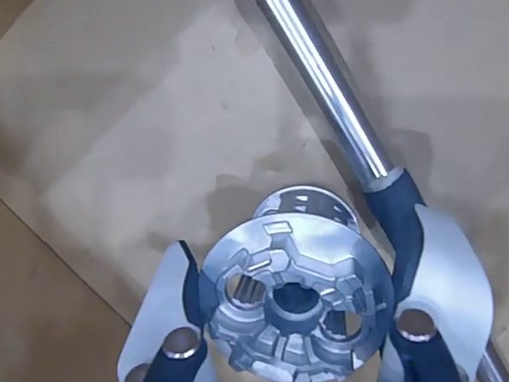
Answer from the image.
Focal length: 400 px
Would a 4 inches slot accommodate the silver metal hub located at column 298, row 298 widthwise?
Yes.
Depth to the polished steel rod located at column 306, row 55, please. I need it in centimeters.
Its depth is about 13.1 centimeters.
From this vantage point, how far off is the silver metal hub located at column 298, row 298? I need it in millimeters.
123 millimeters or so.
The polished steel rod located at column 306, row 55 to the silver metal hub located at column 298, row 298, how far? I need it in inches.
The distance is about 3.1 inches.
